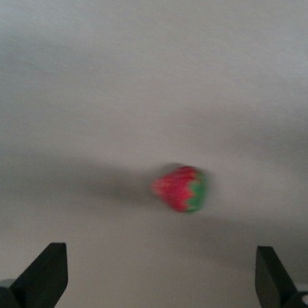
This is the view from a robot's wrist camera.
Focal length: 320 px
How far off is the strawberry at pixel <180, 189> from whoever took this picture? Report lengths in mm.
215
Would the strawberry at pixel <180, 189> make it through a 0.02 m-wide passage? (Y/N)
N.
